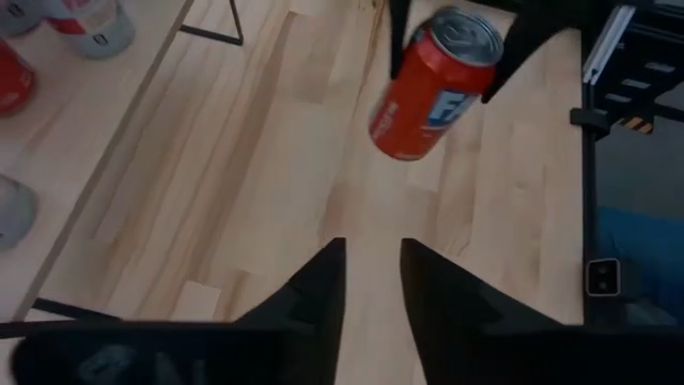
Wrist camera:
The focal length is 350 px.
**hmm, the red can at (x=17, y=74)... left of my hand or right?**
Left

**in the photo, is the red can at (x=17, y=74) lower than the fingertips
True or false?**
False

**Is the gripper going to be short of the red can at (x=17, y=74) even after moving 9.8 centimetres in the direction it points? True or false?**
True

